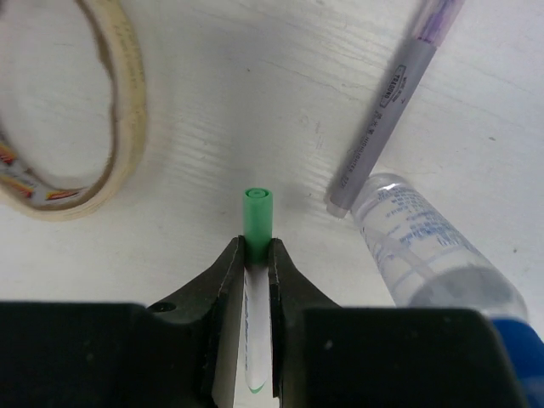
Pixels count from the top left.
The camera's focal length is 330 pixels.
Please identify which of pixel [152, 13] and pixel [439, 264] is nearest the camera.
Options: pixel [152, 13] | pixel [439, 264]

pixel [439, 264]

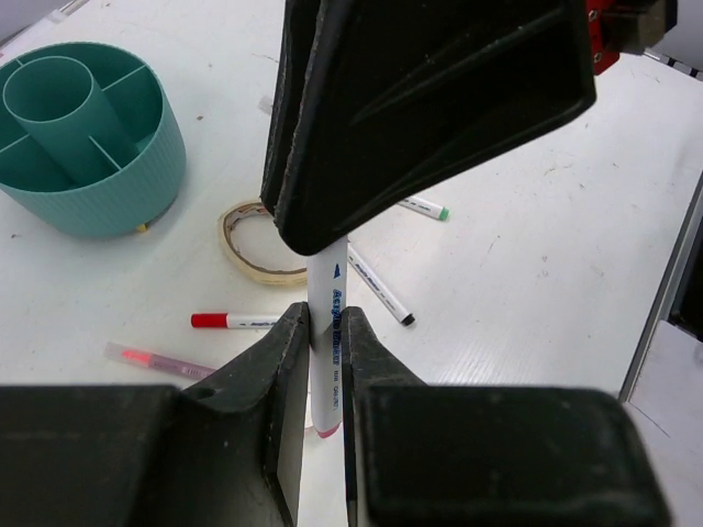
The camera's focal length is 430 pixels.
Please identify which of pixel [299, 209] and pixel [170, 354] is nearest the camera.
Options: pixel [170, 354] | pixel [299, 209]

pixel [299, 209]

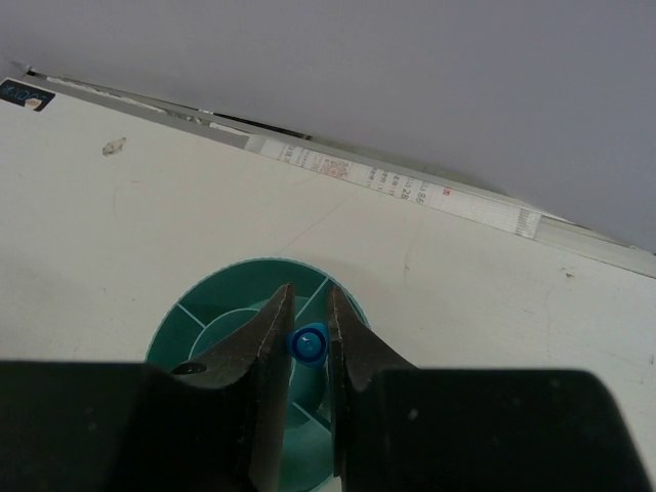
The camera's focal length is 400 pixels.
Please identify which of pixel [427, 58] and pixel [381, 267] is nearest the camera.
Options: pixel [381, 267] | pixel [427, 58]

pixel [427, 58]

